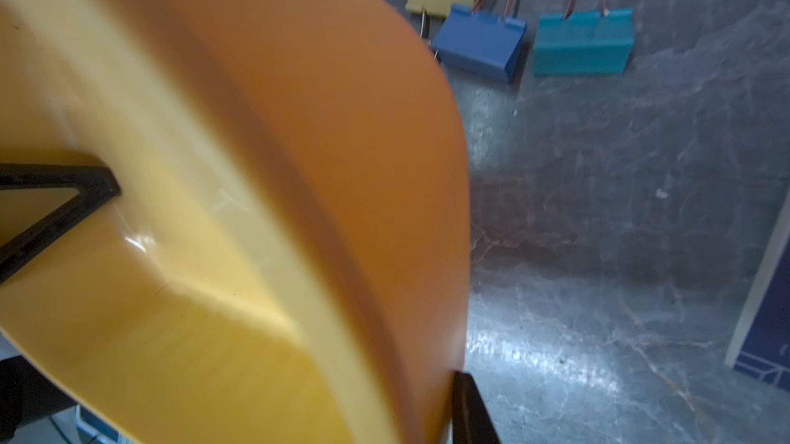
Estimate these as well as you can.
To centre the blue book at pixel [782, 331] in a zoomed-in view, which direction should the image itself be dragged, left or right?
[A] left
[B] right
[A]
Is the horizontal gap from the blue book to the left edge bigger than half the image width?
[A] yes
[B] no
[A]
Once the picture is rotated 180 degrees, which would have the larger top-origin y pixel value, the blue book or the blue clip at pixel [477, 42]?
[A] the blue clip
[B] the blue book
[A]
